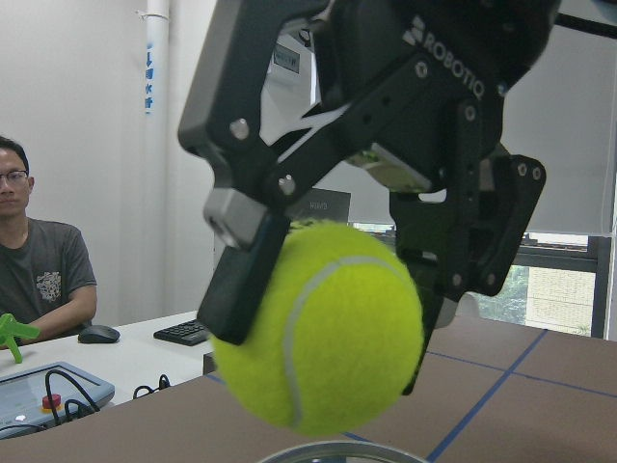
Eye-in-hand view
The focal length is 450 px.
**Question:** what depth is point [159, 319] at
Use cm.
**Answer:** 148.2 centimeters

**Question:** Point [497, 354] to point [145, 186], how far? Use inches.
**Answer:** 83.6 inches

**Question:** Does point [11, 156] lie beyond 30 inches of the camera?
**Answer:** Yes

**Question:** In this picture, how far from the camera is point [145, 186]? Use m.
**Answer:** 2.521 meters

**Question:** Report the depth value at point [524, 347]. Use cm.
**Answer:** 99.5 centimeters

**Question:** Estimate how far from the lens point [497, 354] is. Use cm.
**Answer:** 94.1 centimeters

